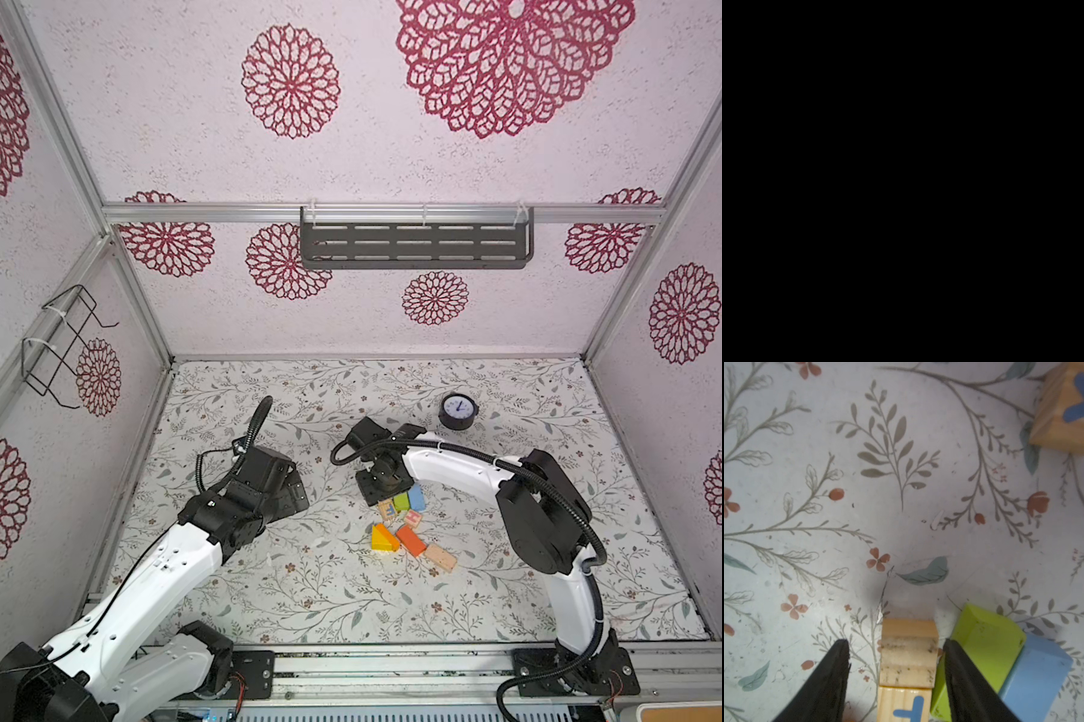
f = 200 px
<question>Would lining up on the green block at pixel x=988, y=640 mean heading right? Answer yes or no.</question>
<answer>Yes.</answer>
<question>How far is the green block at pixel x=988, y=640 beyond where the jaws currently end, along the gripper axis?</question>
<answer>8 mm.</answer>
